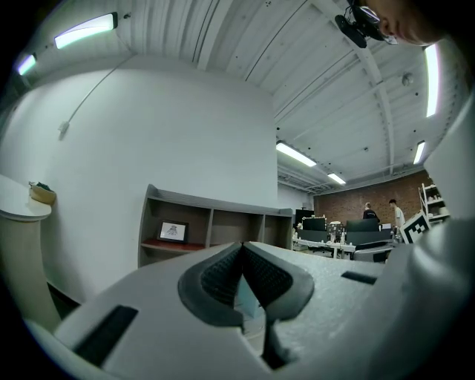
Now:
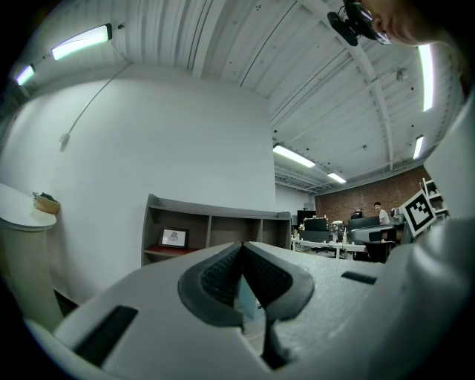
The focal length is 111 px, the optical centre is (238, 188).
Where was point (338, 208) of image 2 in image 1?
[336, 209]
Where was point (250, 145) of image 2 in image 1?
[254, 139]
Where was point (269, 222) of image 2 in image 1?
[271, 218]
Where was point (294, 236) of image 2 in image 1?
[292, 234]
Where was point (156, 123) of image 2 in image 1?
[159, 113]
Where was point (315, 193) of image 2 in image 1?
[314, 193]
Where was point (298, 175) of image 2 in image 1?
[298, 174]
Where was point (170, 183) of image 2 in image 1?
[171, 175]
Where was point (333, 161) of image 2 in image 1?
[334, 162]
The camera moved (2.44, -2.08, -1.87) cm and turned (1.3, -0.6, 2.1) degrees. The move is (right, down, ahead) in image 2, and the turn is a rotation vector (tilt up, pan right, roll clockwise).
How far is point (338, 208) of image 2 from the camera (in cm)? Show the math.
Same point in image 1: (336, 209)
Lens distortion: too large to triangulate
Depth by eye ≈ 405.2 cm
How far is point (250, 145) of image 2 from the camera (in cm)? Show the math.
Same point in image 1: (254, 139)
Lens distortion: small
Without the rotation = (254, 139) rotated by (-1.3, 0.6, -2.1) degrees = (253, 141)
Shift in y = 141 - 145 = -4 px, too small to triangulate
Depth by eye ≈ 93.7 cm
